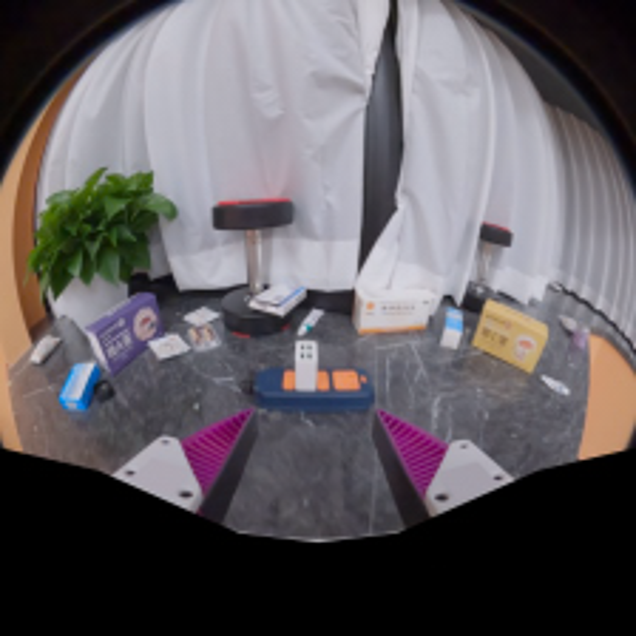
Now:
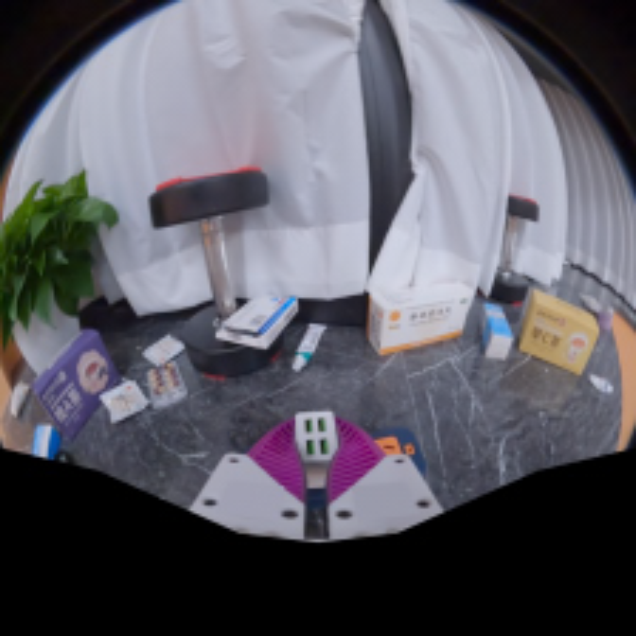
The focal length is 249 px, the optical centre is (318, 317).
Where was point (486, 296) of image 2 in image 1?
[458, 305]
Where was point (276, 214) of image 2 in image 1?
[297, 229]
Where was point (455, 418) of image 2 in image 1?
[403, 376]
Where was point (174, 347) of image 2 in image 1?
[210, 315]
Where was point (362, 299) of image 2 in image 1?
[350, 293]
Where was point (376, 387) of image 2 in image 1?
[351, 351]
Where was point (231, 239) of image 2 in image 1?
[264, 243]
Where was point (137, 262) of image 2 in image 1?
[188, 249]
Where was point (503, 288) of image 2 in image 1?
[473, 299]
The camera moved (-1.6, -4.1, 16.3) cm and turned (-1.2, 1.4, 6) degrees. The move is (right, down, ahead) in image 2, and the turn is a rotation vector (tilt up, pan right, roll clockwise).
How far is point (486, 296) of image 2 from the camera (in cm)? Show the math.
Same point in image 1: (458, 305)
Lens distortion: too large to triangulate
Estimated depth ≈ 50.6 cm
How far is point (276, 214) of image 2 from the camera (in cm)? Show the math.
Same point in image 1: (297, 229)
Lens distortion: too large to triangulate
Estimated depth ≈ 34.6 cm
